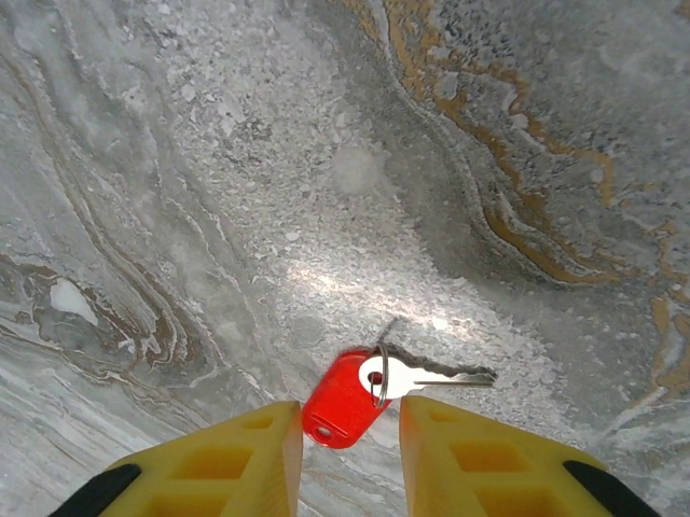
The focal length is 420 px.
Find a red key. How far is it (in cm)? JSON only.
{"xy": [339, 411], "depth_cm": 13.1}
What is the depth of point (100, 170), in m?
0.128
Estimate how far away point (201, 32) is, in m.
0.100
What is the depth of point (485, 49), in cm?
8.5
